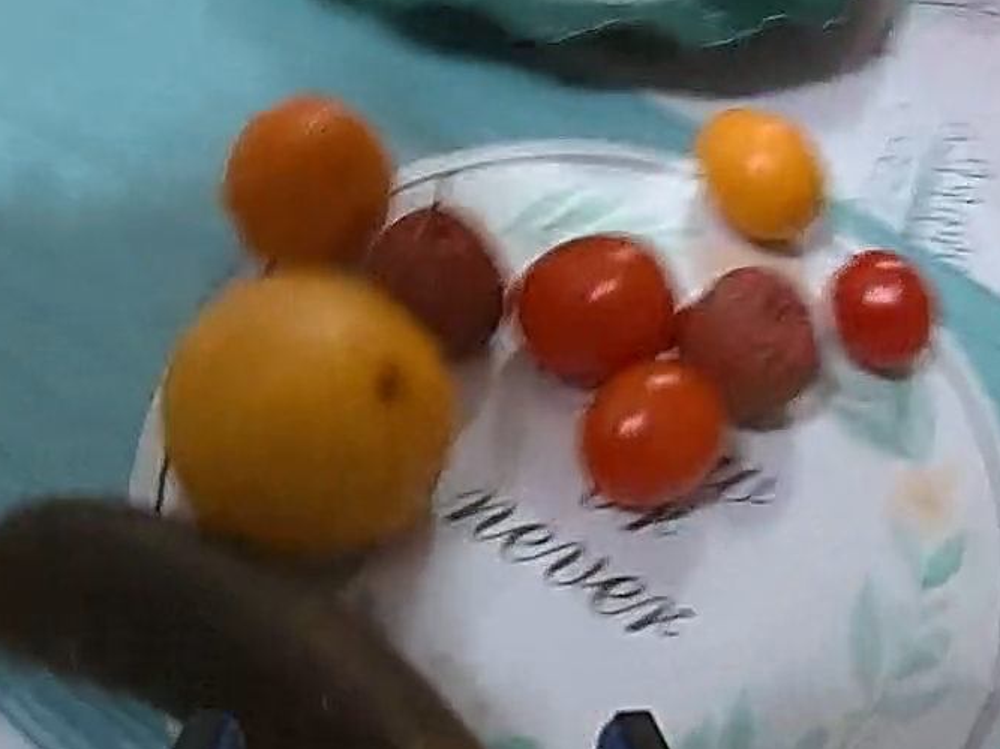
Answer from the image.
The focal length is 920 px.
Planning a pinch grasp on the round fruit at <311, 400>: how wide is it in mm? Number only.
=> 51
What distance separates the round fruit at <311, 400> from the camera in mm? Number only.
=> 145
